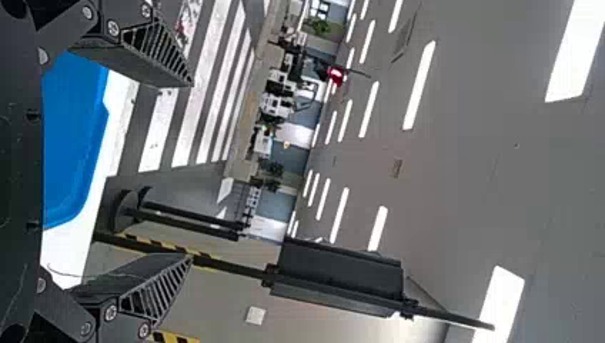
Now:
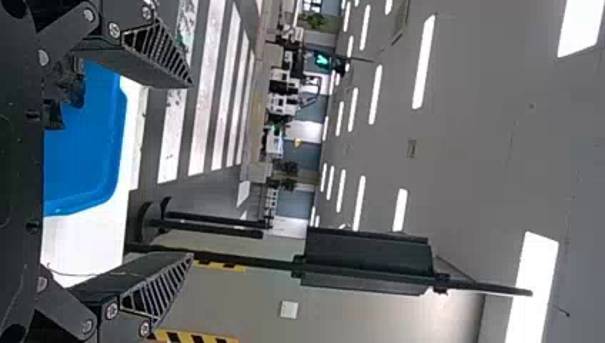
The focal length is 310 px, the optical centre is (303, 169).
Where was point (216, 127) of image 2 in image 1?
[206, 122]
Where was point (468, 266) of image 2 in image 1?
[437, 292]
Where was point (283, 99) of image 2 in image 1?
[277, 100]
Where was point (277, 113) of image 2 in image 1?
[269, 114]
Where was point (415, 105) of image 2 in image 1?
[406, 126]
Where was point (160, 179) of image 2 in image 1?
[141, 167]
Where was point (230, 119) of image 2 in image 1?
[221, 115]
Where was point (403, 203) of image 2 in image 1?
[382, 221]
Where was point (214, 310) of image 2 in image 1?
[179, 308]
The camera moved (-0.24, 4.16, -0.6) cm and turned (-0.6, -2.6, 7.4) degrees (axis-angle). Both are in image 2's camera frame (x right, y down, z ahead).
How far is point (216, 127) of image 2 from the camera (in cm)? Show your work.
Match in image 1: (206, 122)
Lens distortion: small
Without the rotation = (206, 122) rotated by (0.6, 2.6, -7.4) degrees = (216, 131)
Parallax in y = 131 - 127 = 4 px, too small to triangulate
Depth by eye ≈ 412.7 cm
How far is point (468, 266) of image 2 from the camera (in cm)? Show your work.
Match in image 1: (437, 292)
Lens distortion: small
Without the rotation = (437, 292) rotated by (0.6, 2.6, -7.4) degrees = (468, 271)
Parallax in y = 271 - 266 = 5 px, too small to triangulate
Depth by eye ≈ 267.6 cm
